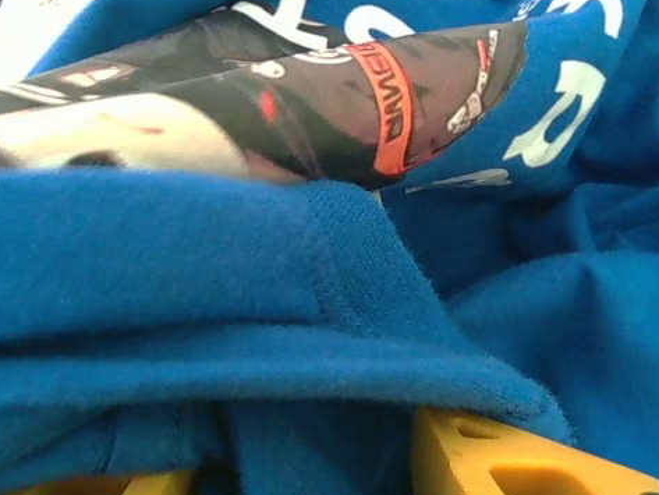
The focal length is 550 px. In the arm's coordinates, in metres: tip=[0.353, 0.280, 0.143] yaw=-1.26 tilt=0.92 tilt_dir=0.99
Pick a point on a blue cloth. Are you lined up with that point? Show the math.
Blue cloth: pixel (60, 301)
Going straight down, the gripper lands at: (311, 434)
Offset right in the picture: about 0.001 m
Offset up in the picture: about 0.020 m
Picture right, in the arm's axes = (cos(yaw), sin(yaw)) = (cos(-1.26), sin(-1.26)) = (0.306, -0.952)
Picture up, in the arm's axes = (-sin(yaw), cos(yaw)) = (0.952, 0.306)
Move = offset right * picture right + offset up * picture up = 0.001 * (0.306, -0.952) + 0.020 * (0.952, 0.306) = (0.019, 0.005) m
Target = tip + move = (0.353, 0.280) + (0.019, 0.005) = (0.372, 0.285) m
Length of the move = sqrt(0.019^2 + 0.005^2) = 0.01965 m
Lined up (within 0.02 m)? 0.01965 < 0.02, so yes
